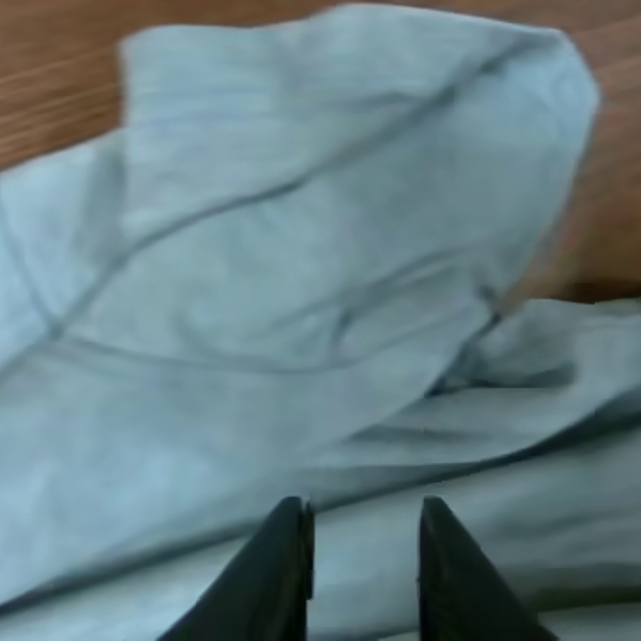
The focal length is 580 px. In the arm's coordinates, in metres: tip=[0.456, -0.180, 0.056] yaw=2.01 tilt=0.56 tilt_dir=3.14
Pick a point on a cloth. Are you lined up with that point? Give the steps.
Cloth: pixel (332, 267)
Spot straight below the gripper: (301, 454)
Offset right in the picture ≈ 0.008 m
Offset up in the picture ≈ 0.052 m
Picture right, in the arm's axes = (cos(yaw), sin(yaw)) = (cos(2.01), sin(2.01)) = (-0.425, 0.905)
Picture up, in the arm's axes = (-sin(yaw), cos(yaw)) = (-0.905, -0.425)
Move = offset right * picture right + offset up * picture up = 0.008 * (-0.425, 0.905) + 0.052 * (-0.905, -0.425) = (-0.050, -0.015) m
Target = tip + move = (0.456, -0.180) + (-0.050, -0.015) = (0.406, -0.195) m
Distance to move = sqrt((-0.050)^2 + (-0.015)^2) = 0.052 m
Lined up (within 0.02 m)? 0.052 >= 0.02, so no
